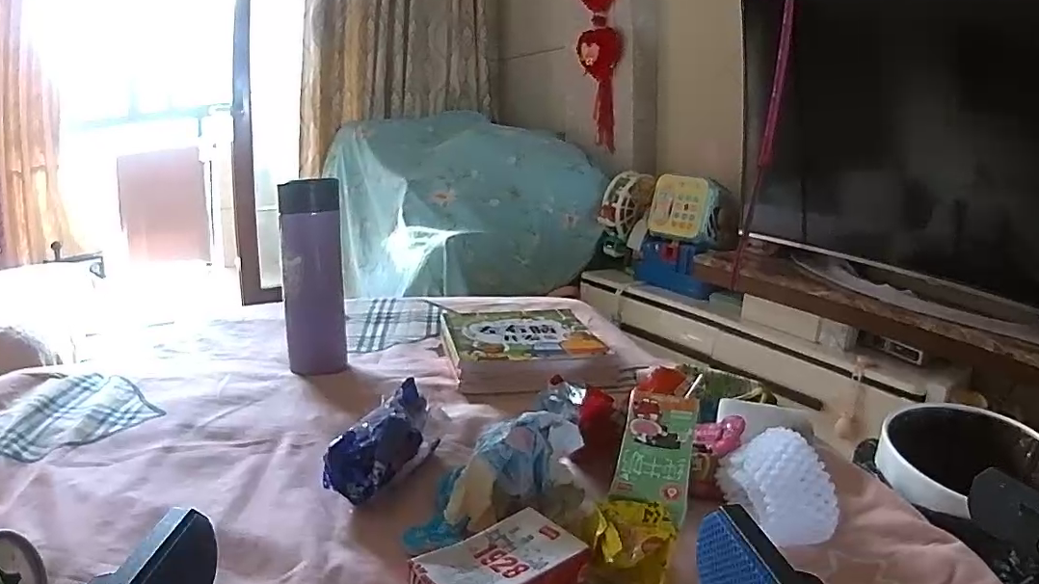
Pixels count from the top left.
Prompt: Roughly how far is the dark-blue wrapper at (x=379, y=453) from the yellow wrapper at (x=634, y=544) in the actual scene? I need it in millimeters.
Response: It's about 164mm.

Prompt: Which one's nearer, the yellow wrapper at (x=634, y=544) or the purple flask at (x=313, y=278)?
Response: I'd say the yellow wrapper.

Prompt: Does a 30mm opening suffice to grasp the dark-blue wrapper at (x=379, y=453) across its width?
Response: no

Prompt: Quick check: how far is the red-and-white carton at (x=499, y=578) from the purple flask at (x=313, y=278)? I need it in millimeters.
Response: Roughly 374mm in a straight line.

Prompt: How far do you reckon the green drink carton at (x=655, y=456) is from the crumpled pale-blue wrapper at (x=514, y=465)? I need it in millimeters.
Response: About 92mm apart.

